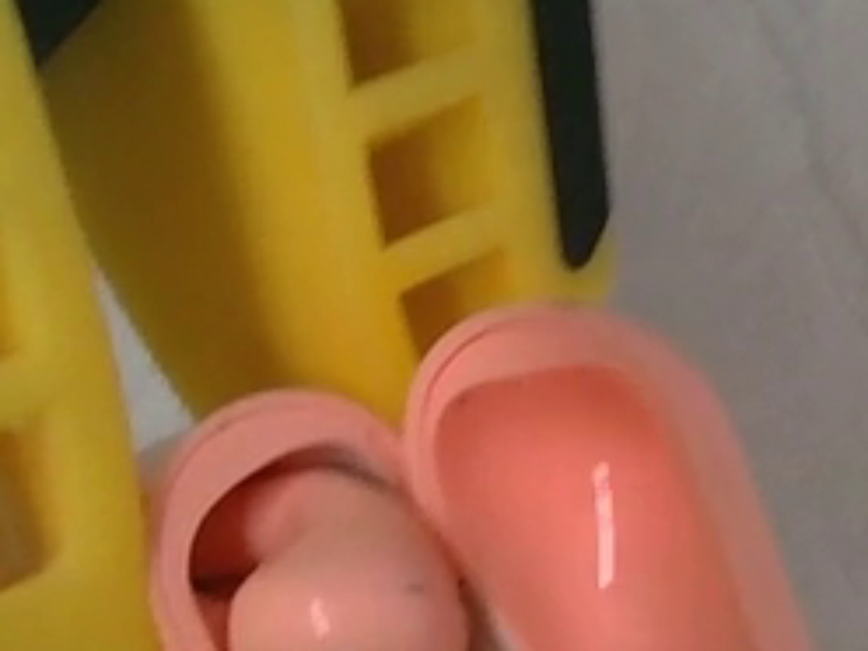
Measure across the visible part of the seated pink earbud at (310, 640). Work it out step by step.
Real size: about 1.6 cm
Edge pixels: (222, 640), (467, 640)
Size in pixels = 467 - 222 = 245 px
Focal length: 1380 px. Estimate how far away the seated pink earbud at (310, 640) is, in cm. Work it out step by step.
Depth = focal length * real size / size in pixels = 1380 * 1.6 / 245 = 9.0 cm
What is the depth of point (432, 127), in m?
0.096
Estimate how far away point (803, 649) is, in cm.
9.1
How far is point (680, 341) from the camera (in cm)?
37.1
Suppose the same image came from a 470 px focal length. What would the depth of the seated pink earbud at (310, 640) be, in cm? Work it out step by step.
Depth = focal length * real size / size in pixels = 470 * 1.6 / 245 = 3.1 cm
